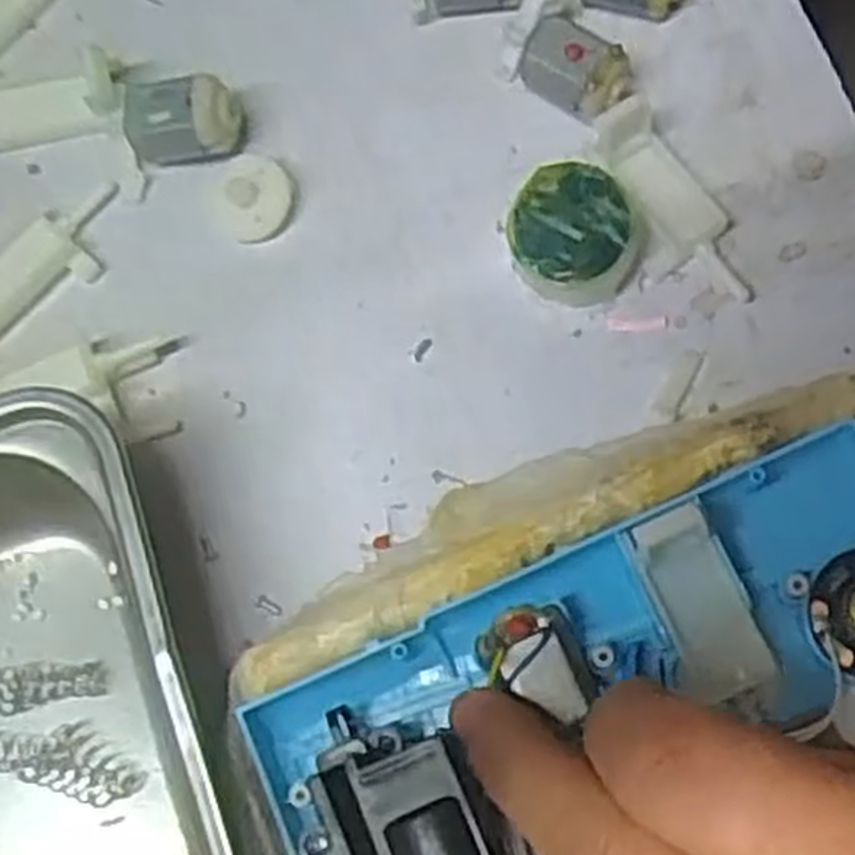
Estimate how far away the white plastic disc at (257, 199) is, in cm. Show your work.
Edge pixels: (255, 154), (255, 245)
True span: about 2.4 cm
Span in pixels = 245 - 154 = 91 px
Focal length: about 1070 px
Distance from the camera = focal length * true span / span in pixels = 1070 * 2.4 / 91 = 28.2 cm
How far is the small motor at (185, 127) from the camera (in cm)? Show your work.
Edge pixels: (122, 121), (248, 121)
True span: about 3.4 cm
Span in pixels = 248 - 122 = 126 px
Distance from the camera = focal length * true span / span in pixels = 1070 * 3.4 / 126 = 28.9 cm
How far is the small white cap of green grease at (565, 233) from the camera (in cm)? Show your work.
Edge pixels: (573, 160), (573, 307)
True span: about 3.8 cm
Span in pixels = 307 - 160 = 147 px
Distance from the camera = focal length * true span / span in pixels = 1070 * 3.8 / 147 = 27.7 cm
